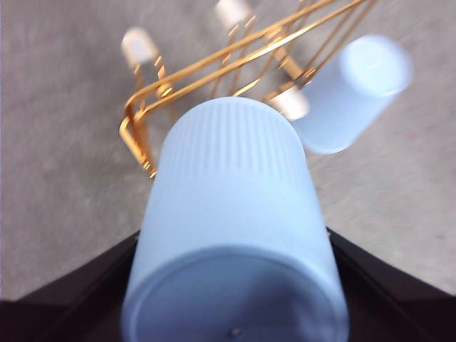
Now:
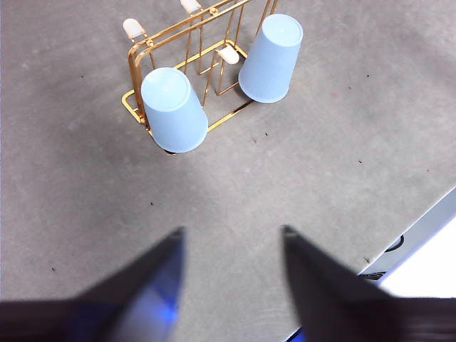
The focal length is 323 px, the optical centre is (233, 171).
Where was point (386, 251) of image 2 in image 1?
out of view
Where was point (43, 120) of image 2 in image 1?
[9, 152]
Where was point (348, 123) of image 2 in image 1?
[428, 180]
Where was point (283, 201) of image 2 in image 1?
hidden
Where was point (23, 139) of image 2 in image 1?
out of view
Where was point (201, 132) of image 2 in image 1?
hidden
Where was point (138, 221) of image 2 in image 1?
hidden
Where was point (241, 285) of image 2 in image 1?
out of view
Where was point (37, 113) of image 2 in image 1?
[1, 142]
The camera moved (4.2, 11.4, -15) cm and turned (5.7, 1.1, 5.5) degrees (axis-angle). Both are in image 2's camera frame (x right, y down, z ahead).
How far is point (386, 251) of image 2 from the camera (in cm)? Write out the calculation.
Match in image 1: out of view, so can't triangulate
Estimated depth ≈ 50.4 cm
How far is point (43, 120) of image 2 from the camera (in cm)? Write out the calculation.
Match in image 1: (9, 152)
Lens distortion: small
Corrected for the turn = (9, 152) rotated by (-5.7, -1.1, -5.5) degrees = (0, 206)
Shift in y = 206 - 120 = 86 px
Pixels from centre = 206 - 171 = 35 px
Depth = (focal length × move down - pixels from centre × move ahead) / shift = (323 × 11.4 - 35 × (-15)) / 86 = (3682.2 - (-525)) / 86 = 4207.2 / 86 = 48.9 cm
